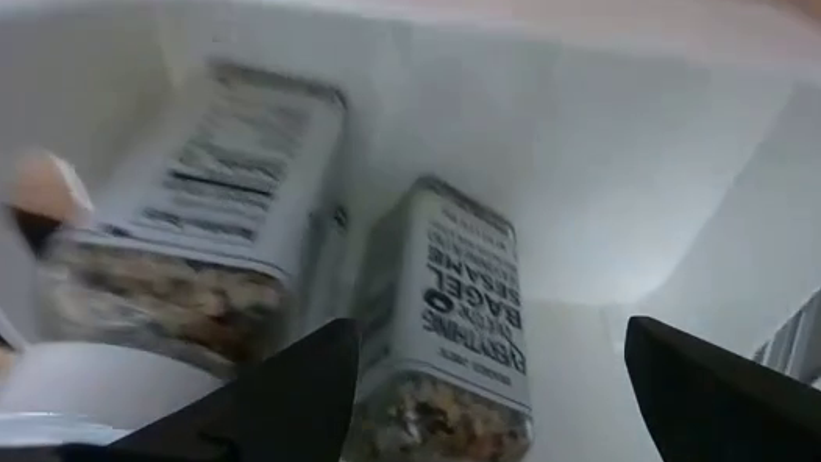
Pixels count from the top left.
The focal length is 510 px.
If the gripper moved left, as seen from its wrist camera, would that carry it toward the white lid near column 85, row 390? yes
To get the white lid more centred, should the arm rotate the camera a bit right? no
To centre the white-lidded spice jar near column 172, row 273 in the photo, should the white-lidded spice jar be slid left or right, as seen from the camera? right
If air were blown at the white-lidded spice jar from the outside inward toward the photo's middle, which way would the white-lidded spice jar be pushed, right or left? right
